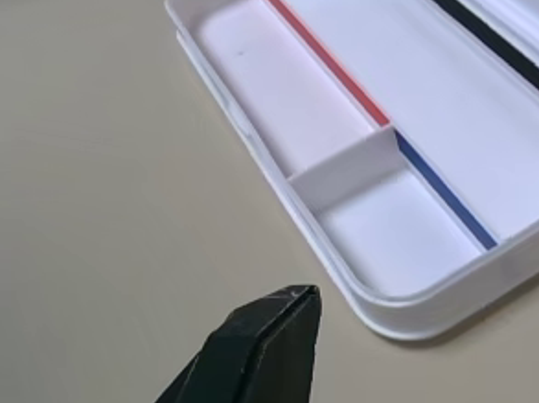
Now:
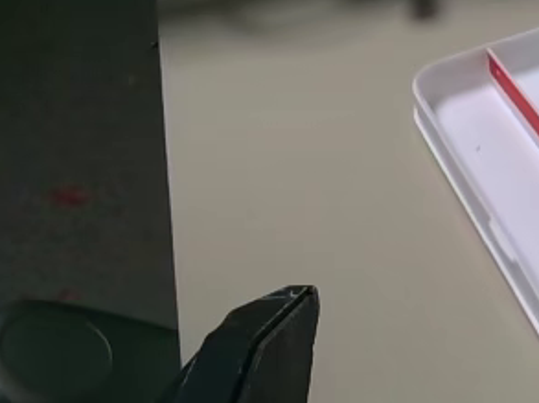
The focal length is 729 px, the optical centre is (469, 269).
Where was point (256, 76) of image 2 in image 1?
[27, 26]
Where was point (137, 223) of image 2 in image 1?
hidden
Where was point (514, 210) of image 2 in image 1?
[270, 100]
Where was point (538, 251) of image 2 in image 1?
[290, 131]
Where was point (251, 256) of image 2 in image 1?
[11, 188]
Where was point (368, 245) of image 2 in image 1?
[128, 157]
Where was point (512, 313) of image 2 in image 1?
[263, 191]
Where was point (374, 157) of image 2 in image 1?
[138, 78]
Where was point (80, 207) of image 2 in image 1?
out of view
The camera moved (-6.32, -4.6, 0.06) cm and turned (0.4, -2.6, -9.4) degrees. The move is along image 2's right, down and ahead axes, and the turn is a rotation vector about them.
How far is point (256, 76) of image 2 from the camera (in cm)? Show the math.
Match in image 1: (27, 26)
Lens distortion: too large to triangulate
Depth by eye ≈ 31.8 cm
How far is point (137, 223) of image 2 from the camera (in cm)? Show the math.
Match in image 1: hidden, so can't triangulate
Depth by eye ≈ 134.0 cm
